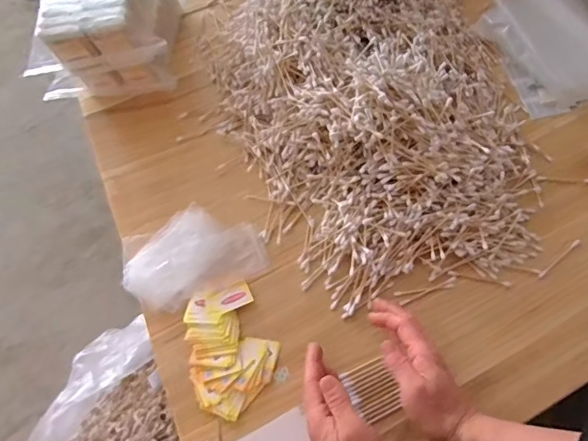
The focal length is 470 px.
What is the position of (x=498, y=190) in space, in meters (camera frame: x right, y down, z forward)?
(0.243, -0.035, 0.535)

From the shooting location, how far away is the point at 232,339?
1.719 ft

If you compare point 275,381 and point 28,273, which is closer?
point 275,381

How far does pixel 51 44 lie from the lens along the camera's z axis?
0.609 meters

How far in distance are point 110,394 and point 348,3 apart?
0.787m

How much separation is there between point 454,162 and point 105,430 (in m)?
0.740

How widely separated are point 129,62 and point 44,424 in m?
0.531

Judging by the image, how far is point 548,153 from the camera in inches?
21.41

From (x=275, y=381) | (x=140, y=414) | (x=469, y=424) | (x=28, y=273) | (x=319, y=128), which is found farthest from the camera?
(x=28, y=273)

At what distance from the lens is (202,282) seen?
1.818 ft

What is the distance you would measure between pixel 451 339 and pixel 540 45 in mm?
401

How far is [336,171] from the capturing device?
56.7 centimetres

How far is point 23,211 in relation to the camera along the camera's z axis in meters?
1.170

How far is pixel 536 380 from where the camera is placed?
1.533ft

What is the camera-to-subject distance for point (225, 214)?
2.012ft

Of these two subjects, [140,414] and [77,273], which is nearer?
[140,414]

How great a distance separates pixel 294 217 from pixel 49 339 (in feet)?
2.526

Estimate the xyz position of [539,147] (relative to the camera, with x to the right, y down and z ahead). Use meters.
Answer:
(0.303, -0.089, 0.546)

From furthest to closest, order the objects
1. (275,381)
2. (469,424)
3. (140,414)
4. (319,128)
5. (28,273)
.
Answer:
(28,273)
(140,414)
(319,128)
(275,381)
(469,424)

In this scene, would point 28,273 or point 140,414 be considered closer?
point 140,414

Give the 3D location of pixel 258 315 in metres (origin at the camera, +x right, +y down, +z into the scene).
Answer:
(-0.036, 0.103, 0.535)

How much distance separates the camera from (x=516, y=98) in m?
0.594

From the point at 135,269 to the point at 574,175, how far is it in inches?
20.71
